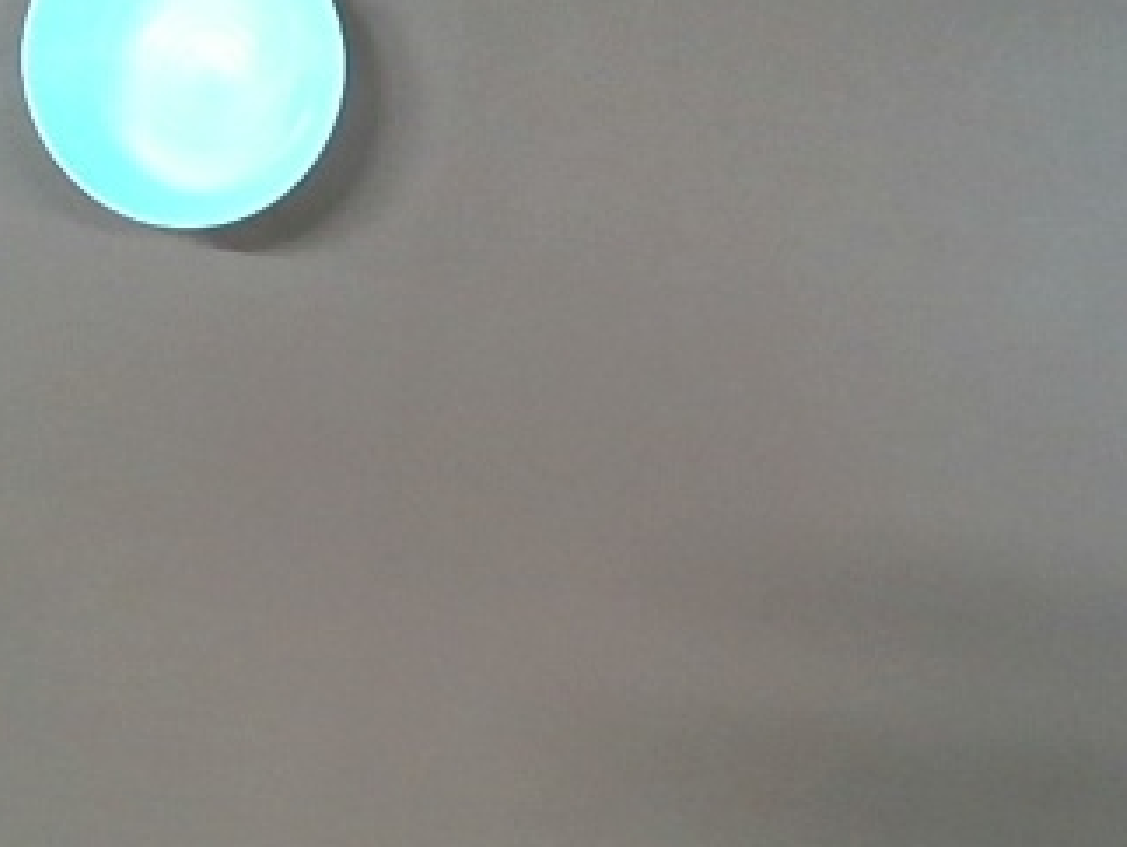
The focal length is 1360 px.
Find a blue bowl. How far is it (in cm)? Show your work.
Pixel: (183, 29)
Edge pixels: (22, 61), (344, 61)
Span in pixels = 344 - 22 = 322 px
Real span ≈ 11.9 cm
Depth = focal length · real span / span in pixels = 1360 · 11.9 / 322 = 50.3 cm
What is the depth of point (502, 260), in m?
0.55
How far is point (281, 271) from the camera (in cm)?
55.1
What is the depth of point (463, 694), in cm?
57.4
